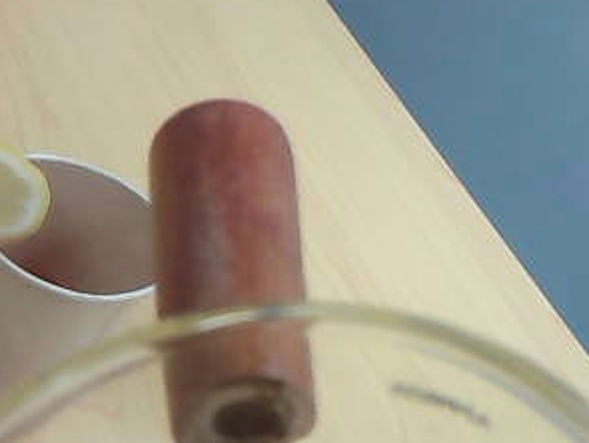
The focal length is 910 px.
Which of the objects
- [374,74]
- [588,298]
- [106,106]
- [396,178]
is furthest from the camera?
[588,298]

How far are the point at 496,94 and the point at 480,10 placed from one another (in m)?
0.208

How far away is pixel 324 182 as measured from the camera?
25.36 inches

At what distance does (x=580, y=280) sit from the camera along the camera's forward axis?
1740 millimetres

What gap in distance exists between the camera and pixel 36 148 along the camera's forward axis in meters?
0.521

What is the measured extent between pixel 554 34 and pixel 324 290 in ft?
4.775

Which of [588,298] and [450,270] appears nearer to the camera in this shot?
[450,270]

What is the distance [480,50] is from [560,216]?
45.2cm

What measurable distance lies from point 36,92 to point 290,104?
20.5cm

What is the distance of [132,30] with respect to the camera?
66.2cm

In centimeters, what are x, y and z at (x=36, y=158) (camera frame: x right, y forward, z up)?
(-9.8, 36.7, 2.4)

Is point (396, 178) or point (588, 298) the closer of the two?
point (396, 178)

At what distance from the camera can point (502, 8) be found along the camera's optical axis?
196.4 centimetres

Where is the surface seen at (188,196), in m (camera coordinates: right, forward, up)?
(-0.012, 0.106, 0.003)

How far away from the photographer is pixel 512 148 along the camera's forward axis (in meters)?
1.909

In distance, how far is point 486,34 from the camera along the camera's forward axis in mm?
1998

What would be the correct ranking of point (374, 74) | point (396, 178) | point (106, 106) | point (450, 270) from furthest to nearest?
point (374, 74)
point (396, 178)
point (450, 270)
point (106, 106)

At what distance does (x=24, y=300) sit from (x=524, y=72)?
1.710 m

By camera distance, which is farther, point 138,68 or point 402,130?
point 402,130

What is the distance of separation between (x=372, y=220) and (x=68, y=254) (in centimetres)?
27.9

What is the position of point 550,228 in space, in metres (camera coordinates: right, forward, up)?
(0.521, 1.810, -0.014)

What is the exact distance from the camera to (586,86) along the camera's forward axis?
176.5 cm

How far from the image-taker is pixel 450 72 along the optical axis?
208.2 centimetres
